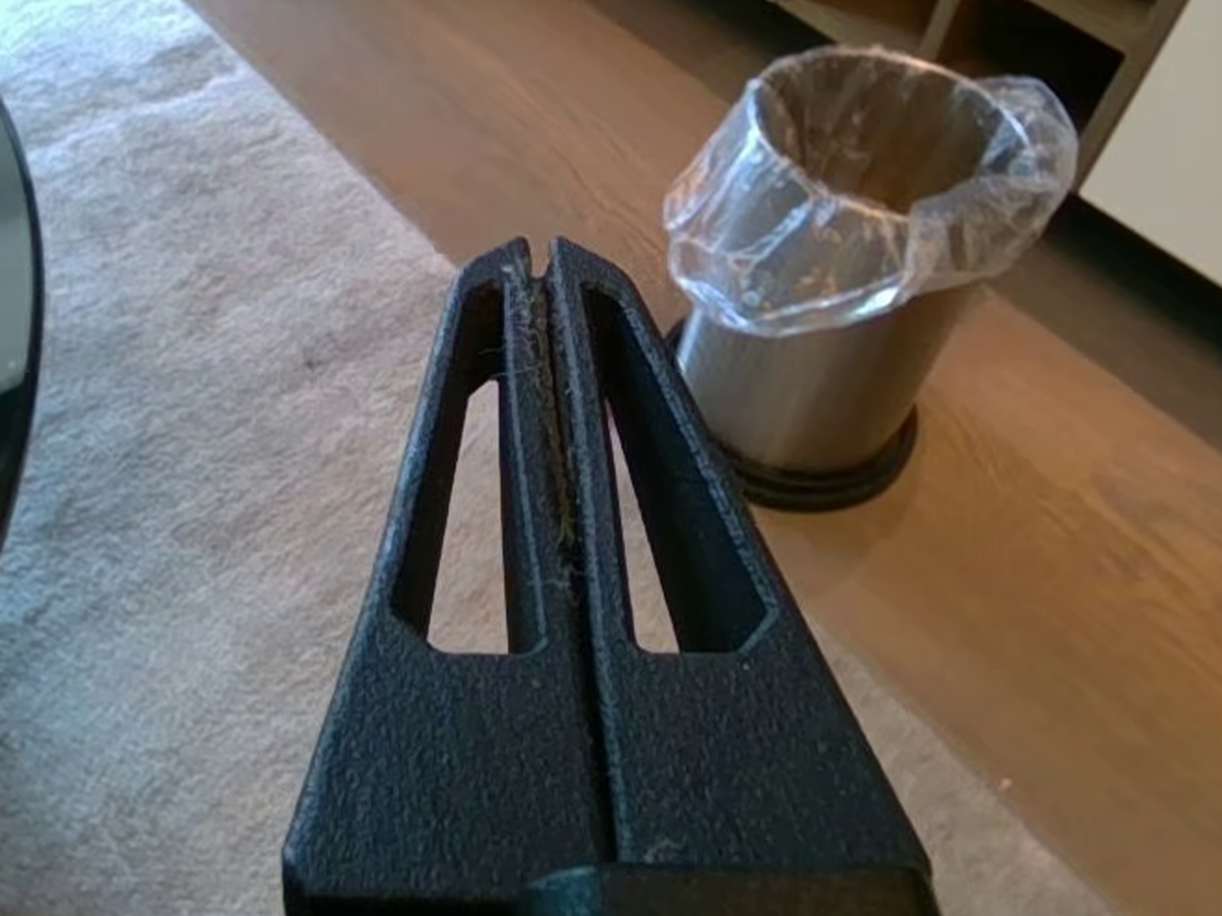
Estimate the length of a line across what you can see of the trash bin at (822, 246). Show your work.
Actual size ≈ 21.9 cm
Edge pixels: (690, 167), (954, 325)
Size in pixels = √((954 − 690)² + (325 − 167)²) = 308 px
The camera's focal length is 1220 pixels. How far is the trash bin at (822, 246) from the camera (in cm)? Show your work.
Depth = focal length × actual size ÷ size in pixels = 1220 × 21.9 ÷ 308 = 86.7 cm
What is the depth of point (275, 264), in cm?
115.8
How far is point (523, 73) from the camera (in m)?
1.405
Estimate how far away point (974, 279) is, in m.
0.780
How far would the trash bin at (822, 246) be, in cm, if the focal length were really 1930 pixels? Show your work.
Depth = focal length × actual size ÷ size in pixels = 1930 × 21.9 ÷ 308 = 137.2 cm
